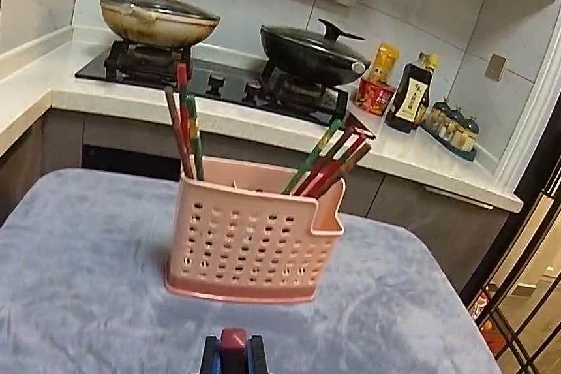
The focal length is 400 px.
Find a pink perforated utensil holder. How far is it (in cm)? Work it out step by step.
Location: (241, 245)
Edges: (174, 222), (332, 246)
Size in the image = √((332 − 174)² + (246 − 222)²) = 160 px
True size ≈ 17.9 cm
Depth = focal length × true size ÷ size in the image = 400 × 17.9 ÷ 160 = 44.7 cm
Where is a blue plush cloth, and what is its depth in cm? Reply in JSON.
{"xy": [63, 333], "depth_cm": 36.8}
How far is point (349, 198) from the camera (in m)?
0.975
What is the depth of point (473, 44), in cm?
124.0
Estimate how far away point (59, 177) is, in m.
0.596
